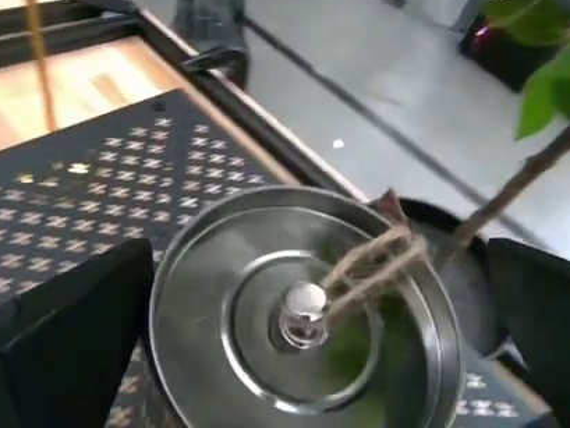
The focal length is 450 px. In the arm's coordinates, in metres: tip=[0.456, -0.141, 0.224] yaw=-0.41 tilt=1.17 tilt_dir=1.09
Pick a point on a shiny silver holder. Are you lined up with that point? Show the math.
Shiny silver holder: at (298, 310)
Going straight down, the gripper lands at: (318, 283)
Error right in the picture ≈ -0.006 m
Error up in the picture ≈ -0.009 m
Picture right, in the arm's axes = (cos(yaw), sin(yaw)) = (cos(-0.41), sin(-0.41)) = (0.917, -0.399)
Picture up, in the arm's axes = (-sin(yaw), cos(yaw)) = (0.399, 0.917)
Move = error right × picture right + error up × picture up = -0.006 × (0.917, -0.399) + (-0.009) × (0.399, 0.917) = (-0.009, -0.006) m
Goal = tip + move = (0.456, -0.141) + (-0.009, -0.006) = (0.447, -0.147) m
Distance to move = √((-0.009)² + (-0.006)²) = 0.011 m
Lined up (within 0.02 m)? 0.011 < 0.02, so yes
